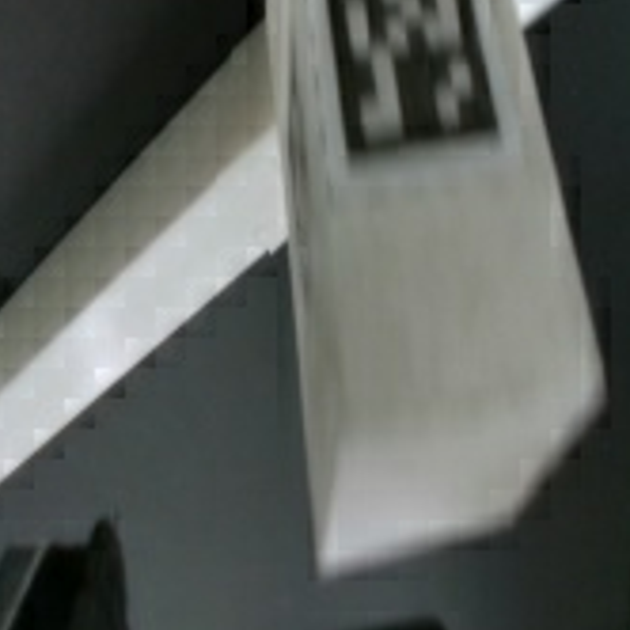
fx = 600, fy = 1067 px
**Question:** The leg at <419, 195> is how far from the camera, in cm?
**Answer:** roughly 7.1 cm

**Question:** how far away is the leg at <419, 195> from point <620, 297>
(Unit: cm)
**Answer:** roughly 18.4 cm

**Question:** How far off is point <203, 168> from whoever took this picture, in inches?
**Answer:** roughly 6.7 in

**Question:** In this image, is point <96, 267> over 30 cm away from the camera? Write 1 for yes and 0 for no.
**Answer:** 0

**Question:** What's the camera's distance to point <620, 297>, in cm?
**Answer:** roughly 22.3 cm

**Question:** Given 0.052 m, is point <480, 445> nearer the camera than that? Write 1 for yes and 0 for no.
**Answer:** 0

